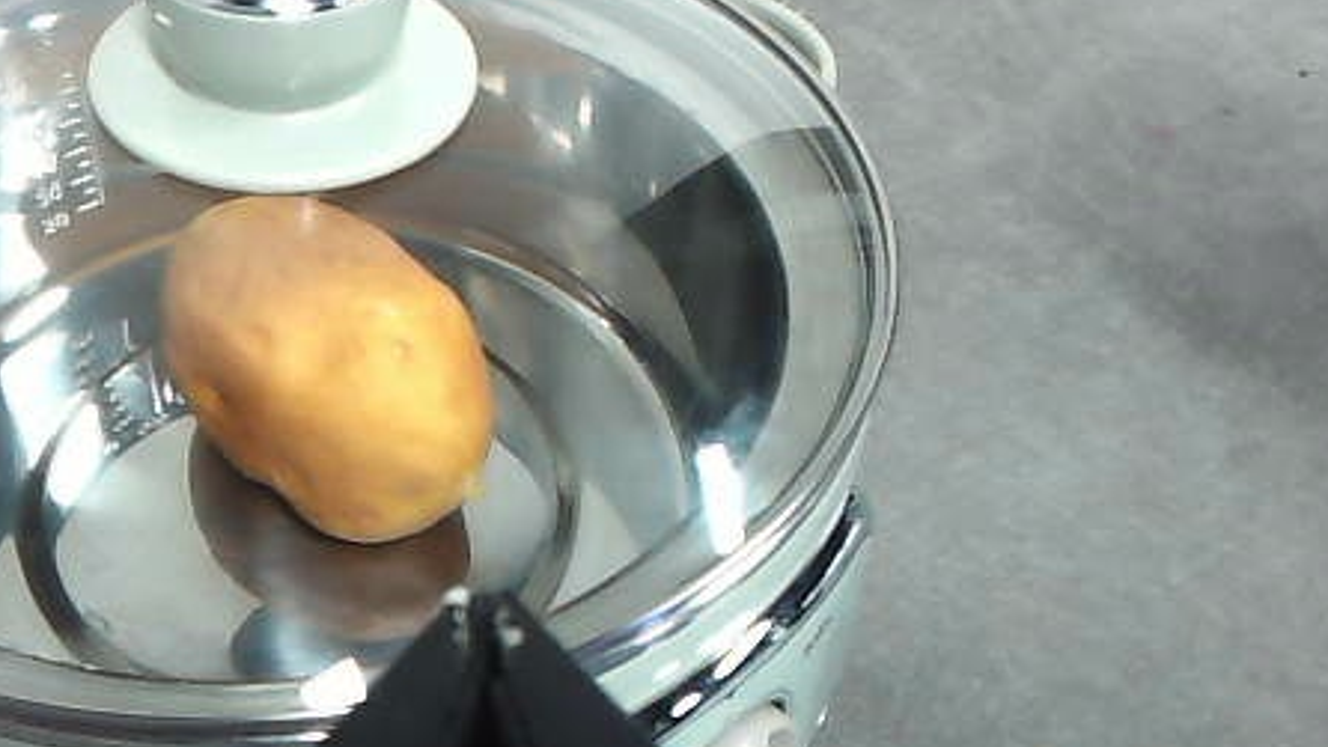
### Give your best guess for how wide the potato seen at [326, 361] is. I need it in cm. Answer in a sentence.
A gripper closing on the potato seen at [326, 361] needs an opening of about 8.8 centimetres.

